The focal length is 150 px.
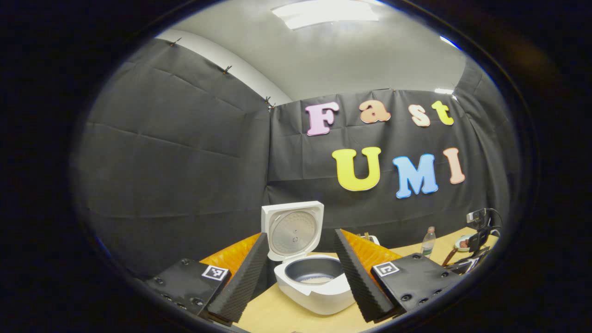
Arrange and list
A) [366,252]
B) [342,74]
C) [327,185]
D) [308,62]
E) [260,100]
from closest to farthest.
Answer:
1. [366,252]
2. [327,185]
3. [260,100]
4. [308,62]
5. [342,74]

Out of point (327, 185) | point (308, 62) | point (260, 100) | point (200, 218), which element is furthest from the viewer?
point (308, 62)

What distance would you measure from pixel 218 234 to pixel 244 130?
90.3cm

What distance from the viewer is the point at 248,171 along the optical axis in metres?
1.10

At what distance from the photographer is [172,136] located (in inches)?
22.05

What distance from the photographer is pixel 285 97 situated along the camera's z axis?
9.305 feet

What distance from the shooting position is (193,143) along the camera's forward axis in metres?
0.69

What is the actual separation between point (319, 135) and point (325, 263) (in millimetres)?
1034

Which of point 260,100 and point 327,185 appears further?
point 260,100

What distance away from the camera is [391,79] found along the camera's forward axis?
1.84m

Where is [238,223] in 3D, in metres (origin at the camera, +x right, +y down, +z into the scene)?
(-0.411, 0.448, 0.929)

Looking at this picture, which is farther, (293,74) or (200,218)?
(293,74)

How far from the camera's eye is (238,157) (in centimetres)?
103.4

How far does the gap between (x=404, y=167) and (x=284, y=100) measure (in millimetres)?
2725

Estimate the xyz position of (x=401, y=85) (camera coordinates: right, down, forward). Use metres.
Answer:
(2.037, -1.833, 1.890)

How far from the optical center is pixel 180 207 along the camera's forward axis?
57.7 centimetres

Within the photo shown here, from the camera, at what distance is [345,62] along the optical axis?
5.740ft

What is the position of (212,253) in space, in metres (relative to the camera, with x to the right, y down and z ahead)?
(-0.528, 0.613, 0.675)

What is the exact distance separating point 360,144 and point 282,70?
7.347 ft

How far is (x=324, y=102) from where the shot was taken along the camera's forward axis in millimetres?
1252

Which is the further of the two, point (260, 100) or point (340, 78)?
point (340, 78)

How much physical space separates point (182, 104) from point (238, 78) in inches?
60.71

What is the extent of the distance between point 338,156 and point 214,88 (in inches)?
43.24
